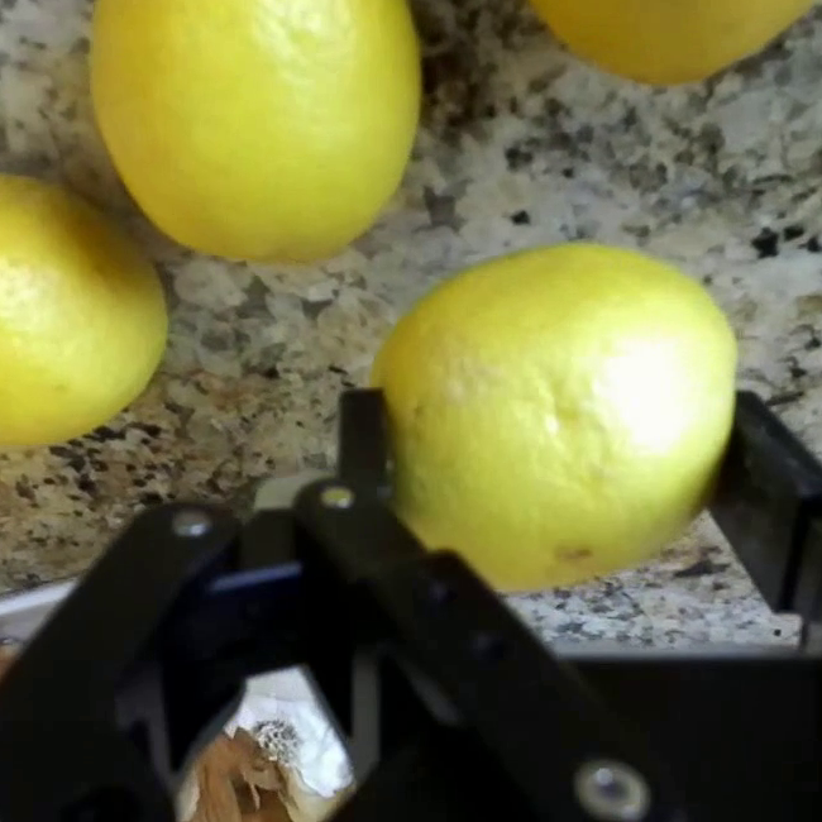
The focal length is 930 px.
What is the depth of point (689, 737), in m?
0.085
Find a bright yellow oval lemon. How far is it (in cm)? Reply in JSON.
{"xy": [554, 374], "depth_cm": 14.1}
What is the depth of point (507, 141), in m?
0.204
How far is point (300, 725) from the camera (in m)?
0.318
